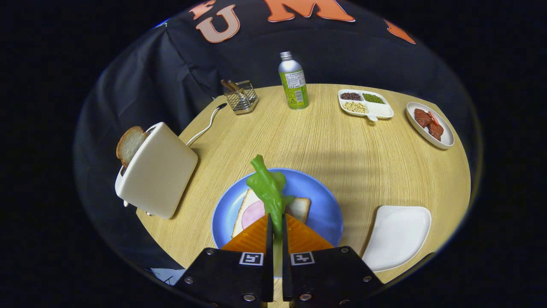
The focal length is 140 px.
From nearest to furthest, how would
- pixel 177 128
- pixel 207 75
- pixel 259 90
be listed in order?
pixel 259 90
pixel 207 75
pixel 177 128

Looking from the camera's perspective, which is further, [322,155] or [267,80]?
[267,80]

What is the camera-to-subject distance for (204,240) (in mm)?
207

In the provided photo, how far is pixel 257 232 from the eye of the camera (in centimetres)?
10.4

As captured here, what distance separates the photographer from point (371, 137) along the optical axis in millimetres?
265

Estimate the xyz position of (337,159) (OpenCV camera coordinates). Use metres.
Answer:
(0.118, -0.001, 0.256)

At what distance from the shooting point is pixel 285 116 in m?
0.39

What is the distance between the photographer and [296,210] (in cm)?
19.0

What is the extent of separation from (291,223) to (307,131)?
0.844 feet

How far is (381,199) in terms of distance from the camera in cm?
18.0

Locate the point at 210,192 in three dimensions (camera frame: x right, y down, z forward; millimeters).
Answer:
(-151, 84, 283)

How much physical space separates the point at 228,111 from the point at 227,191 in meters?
0.41

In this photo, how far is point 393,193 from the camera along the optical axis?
0.18 metres

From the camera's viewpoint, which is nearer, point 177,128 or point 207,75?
point 207,75

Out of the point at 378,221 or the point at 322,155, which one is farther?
the point at 322,155

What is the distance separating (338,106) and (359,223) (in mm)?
354

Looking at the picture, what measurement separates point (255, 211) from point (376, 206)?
197mm

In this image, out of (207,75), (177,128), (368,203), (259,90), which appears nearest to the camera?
(368,203)

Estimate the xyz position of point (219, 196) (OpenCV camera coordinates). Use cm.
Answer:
(-12.2, 8.8, 26.9)

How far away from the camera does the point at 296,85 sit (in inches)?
12.42

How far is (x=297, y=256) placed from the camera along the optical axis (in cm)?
6.3

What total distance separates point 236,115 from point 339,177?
0.41 m

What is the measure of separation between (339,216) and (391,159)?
183 mm
